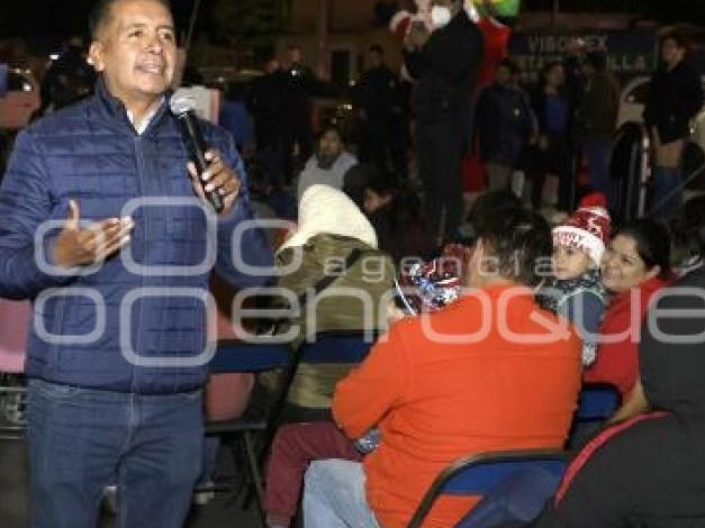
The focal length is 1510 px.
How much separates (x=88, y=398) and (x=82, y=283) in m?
0.26

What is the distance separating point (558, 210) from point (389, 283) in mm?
9601

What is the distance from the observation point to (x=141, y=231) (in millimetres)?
3341

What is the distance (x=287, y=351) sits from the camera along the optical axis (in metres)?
5.74

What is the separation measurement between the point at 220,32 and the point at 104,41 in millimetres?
45658

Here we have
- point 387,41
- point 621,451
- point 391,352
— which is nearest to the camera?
point 621,451

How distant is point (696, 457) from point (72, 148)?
1.49 meters

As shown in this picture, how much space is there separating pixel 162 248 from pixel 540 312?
114 centimetres

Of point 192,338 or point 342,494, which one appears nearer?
point 192,338

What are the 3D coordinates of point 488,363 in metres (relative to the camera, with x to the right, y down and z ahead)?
(0.35, 0.26, 3.87)

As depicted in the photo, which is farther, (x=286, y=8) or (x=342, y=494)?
(x=286, y=8)

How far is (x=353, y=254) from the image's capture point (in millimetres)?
5872

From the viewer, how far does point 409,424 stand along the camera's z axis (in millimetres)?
3965

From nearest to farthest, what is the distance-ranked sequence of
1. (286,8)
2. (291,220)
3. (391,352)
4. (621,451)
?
(621,451)
(391,352)
(291,220)
(286,8)

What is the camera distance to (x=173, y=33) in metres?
3.44

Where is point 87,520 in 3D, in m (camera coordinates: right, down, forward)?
(-0.62, 0.60, 3.49)

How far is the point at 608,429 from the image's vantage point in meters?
3.18

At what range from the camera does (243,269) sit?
356 cm

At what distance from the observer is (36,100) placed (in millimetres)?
21211

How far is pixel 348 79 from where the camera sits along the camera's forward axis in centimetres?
3220

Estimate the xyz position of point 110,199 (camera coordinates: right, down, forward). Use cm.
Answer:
(-53, -14, 332)

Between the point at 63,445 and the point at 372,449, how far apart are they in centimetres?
134

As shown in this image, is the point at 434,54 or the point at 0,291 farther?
the point at 434,54
